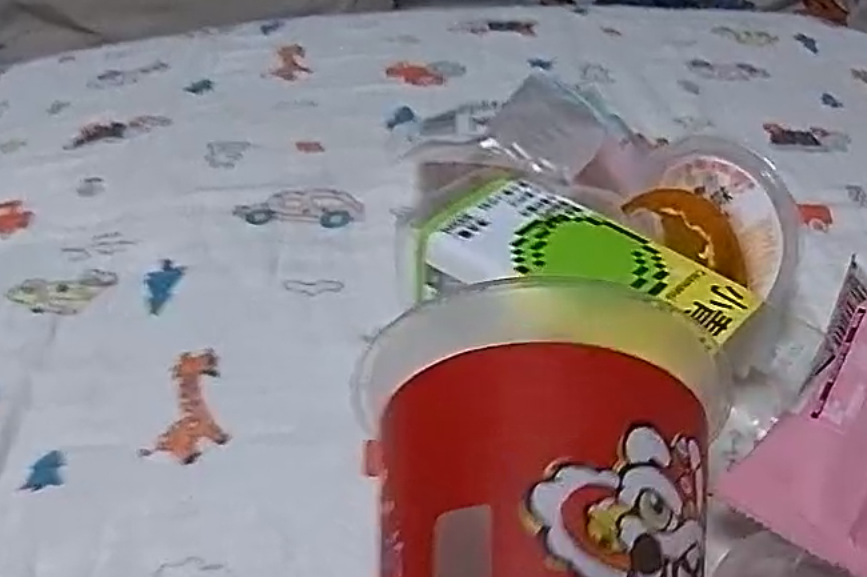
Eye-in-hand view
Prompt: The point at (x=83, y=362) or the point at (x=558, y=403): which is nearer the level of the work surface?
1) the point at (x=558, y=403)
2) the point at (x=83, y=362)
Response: 2

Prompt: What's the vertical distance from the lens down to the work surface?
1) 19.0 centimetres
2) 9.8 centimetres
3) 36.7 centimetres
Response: 1

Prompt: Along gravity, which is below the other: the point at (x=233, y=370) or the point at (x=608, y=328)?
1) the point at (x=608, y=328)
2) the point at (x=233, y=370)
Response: 2

